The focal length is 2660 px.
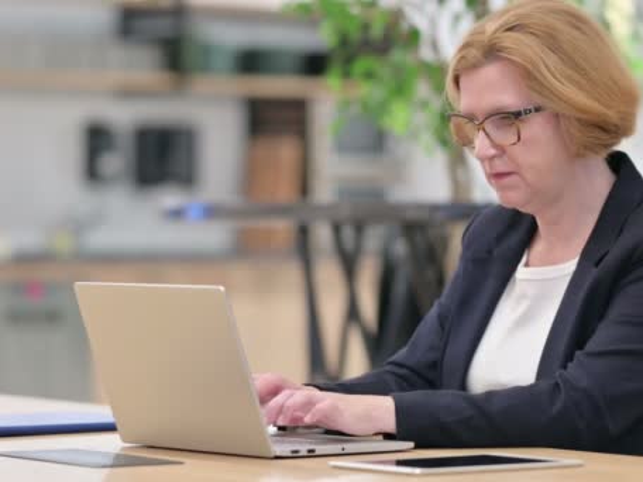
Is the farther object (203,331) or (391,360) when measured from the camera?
(391,360)

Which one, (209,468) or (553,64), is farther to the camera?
(553,64)

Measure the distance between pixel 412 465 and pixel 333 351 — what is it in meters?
9.24

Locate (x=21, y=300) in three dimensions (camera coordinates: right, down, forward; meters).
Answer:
(-1.22, 0.24, 10.87)

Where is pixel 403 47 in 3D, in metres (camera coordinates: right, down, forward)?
(0.22, -0.52, 7.09)

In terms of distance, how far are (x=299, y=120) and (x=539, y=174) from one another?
993cm

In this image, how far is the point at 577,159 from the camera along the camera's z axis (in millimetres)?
3441

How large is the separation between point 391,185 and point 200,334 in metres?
10.8

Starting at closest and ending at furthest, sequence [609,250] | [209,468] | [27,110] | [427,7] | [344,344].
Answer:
[209,468], [609,250], [344,344], [427,7], [27,110]

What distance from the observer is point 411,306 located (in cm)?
706

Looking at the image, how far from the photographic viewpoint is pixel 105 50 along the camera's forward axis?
12.3 metres

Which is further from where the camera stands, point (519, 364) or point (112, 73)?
point (112, 73)

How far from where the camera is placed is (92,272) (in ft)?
35.9

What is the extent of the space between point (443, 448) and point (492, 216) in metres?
0.75

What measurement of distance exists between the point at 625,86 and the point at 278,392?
0.61 meters

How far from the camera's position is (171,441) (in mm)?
3036

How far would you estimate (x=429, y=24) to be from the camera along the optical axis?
7.10 meters

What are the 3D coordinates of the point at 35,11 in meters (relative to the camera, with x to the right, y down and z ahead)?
(-1.34, -1.07, 12.47)

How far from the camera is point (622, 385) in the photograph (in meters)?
3.08

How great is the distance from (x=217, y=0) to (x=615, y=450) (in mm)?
9578

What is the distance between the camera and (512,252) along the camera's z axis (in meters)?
3.63

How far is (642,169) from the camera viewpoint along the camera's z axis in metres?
15.8

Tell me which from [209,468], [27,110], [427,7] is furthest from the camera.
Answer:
[27,110]
